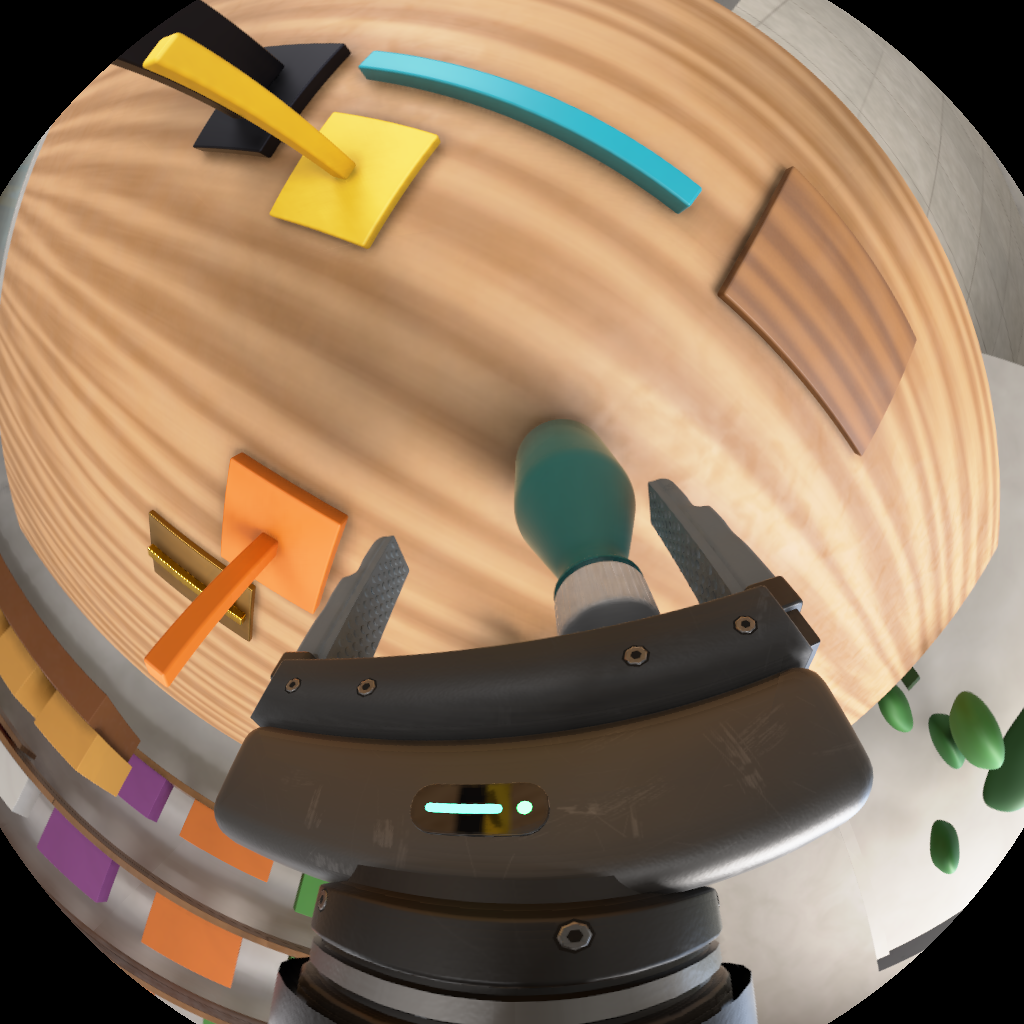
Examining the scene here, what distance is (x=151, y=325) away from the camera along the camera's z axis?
6.32 inches

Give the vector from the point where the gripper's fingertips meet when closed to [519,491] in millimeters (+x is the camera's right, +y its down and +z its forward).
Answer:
(-1, -16, -3)

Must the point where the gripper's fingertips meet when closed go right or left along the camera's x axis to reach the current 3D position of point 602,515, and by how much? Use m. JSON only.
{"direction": "right", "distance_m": 0.026}

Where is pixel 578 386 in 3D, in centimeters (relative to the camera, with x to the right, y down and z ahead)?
(3.7, -7.0, 19.2)

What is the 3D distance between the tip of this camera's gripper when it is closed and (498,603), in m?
0.126

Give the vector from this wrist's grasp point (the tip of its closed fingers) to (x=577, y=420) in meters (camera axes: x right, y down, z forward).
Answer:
(0.034, -0.060, 0.049)

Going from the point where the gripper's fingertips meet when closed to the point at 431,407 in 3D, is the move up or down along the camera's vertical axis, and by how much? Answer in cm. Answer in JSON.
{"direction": "up", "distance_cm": 6.8}

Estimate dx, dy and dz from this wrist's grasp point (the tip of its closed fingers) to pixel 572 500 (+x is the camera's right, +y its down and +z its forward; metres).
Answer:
(0.017, -0.011, -0.028)

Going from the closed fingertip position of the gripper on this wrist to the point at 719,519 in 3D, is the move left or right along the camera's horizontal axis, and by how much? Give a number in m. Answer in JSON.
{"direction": "right", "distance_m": 0.063}

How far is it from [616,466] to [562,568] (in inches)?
2.15

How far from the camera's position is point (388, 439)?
209 mm

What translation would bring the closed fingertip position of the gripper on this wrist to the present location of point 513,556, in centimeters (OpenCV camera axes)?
(-0.3, 2.3, 9.1)

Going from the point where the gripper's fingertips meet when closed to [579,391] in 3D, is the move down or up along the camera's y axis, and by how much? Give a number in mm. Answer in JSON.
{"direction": "up", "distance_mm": 75}

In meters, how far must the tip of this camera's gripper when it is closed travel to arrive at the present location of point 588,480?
0.038

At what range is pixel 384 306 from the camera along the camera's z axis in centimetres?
17.3

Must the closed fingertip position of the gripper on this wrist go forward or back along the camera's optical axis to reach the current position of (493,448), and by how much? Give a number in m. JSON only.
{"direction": "forward", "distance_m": 0.058}

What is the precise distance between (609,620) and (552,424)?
12.7 centimetres

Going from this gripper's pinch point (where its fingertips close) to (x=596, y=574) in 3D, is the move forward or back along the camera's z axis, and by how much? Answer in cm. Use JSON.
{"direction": "back", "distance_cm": 6.1}

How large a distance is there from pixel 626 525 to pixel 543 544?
0.099 feet

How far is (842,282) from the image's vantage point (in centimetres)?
13.4
